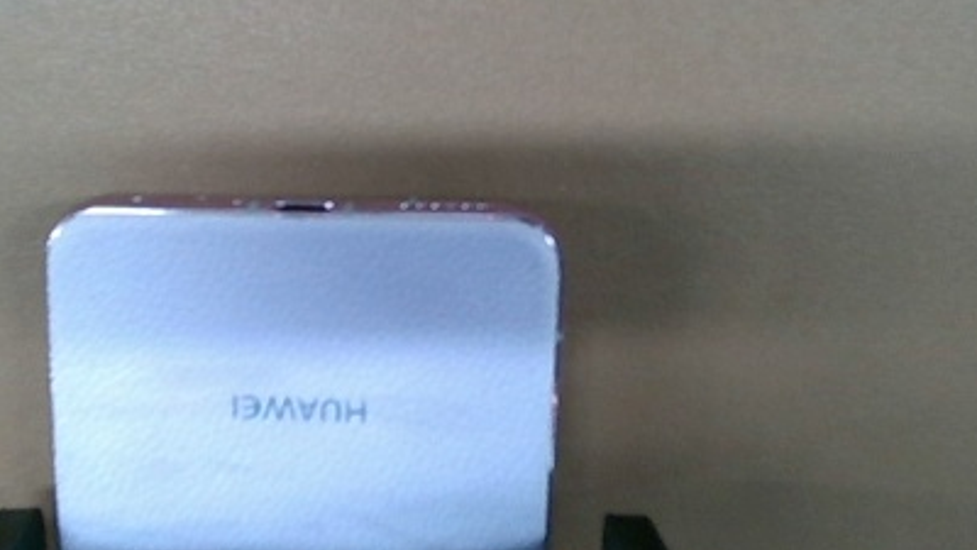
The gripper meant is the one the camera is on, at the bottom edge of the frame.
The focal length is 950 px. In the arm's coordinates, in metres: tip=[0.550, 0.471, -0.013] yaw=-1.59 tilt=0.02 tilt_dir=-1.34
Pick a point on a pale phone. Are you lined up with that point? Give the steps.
Pale phone: at (306, 463)
Where the gripper would land: (332, 538)
Gap right in the image ≈ -0.003 m
Gap up in the image ≈ 0.027 m
Image right, in the arm's axes = (cos(yaw), sin(yaw)) = (cos(-1.59), sin(-1.59)) = (-0.019, -1.000)
Image up, in the arm's axes = (-sin(yaw), cos(yaw)) = (1.000, -0.019)
Move = gap right · image right + gap up · image up = -0.003 · (-0.019, -1.000) + 0.027 · (1.000, -0.019) = (0.027, 0.002) m
Target = tip + move = (0.550, 0.471) + (0.027, 0.002) = (0.577, 0.473) m
Distance to move = √(0.027² + 0.002²) = 0.027 m
Lined up (within 0.02 m)? 0.027 ≥ 0.02, so no
